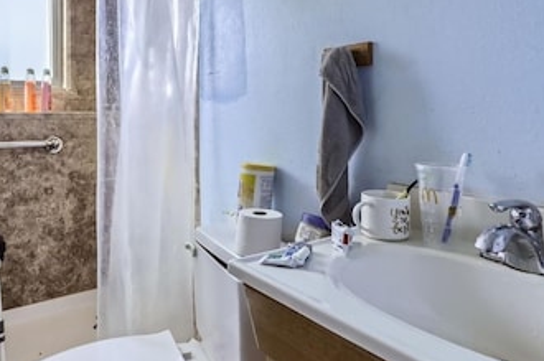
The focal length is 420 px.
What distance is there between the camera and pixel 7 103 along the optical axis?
1.87 meters

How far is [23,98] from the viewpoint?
1940 mm

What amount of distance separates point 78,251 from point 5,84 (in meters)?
0.89

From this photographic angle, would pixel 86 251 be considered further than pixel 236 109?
Yes

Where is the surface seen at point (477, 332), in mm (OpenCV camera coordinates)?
(324, 237, 773)

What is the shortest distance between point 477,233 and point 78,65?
2.00 meters

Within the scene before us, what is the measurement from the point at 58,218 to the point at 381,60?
1.70m

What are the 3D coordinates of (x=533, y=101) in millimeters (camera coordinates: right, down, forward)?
(449, -144, 786)

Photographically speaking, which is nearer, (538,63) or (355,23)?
(538,63)

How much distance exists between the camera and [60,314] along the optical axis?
204cm

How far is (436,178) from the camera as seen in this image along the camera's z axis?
89 centimetres

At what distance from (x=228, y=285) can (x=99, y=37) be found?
0.94 m

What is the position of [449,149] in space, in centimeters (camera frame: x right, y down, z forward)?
(35, -7, 91)

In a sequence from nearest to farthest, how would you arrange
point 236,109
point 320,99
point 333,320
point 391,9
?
point 333,320 < point 391,9 < point 320,99 < point 236,109

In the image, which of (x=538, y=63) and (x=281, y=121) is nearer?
(x=538, y=63)

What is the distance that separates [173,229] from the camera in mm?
1570

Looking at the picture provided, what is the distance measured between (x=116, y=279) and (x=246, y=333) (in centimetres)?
69

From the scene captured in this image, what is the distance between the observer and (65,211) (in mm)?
2010

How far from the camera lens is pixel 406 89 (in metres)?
0.96

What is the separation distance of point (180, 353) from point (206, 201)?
25.3 inches

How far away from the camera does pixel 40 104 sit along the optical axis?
6.36 feet

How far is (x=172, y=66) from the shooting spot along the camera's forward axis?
148 centimetres

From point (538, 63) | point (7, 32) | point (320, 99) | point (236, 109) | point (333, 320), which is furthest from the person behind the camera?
point (7, 32)
